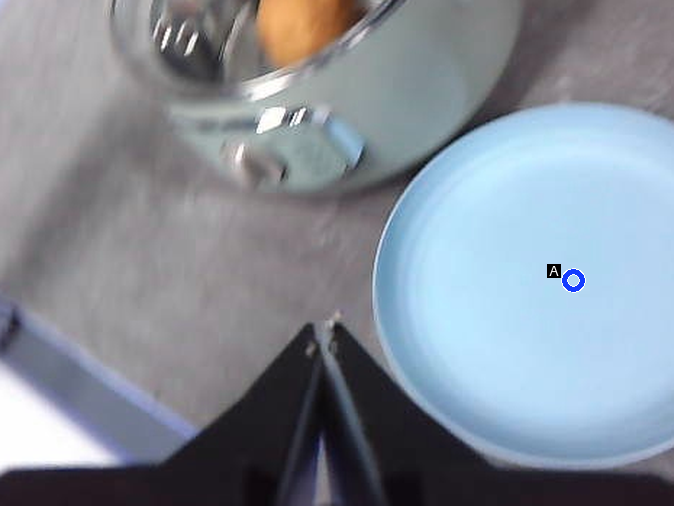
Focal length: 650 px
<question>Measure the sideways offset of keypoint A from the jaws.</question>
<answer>right 137 millimeters</answer>
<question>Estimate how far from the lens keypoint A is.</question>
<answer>358 millimeters</answer>
